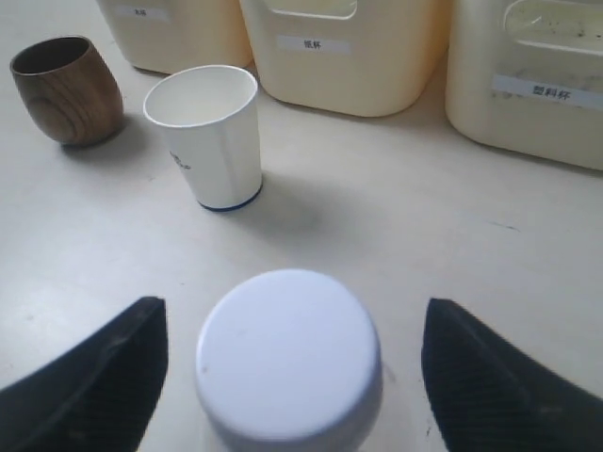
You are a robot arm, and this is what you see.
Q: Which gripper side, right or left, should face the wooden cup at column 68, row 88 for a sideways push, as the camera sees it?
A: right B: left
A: B
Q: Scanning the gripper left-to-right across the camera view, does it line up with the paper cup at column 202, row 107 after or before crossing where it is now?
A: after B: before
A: B
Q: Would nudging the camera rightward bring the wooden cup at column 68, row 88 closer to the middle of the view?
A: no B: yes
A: A
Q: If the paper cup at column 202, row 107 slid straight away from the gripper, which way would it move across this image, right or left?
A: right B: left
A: B
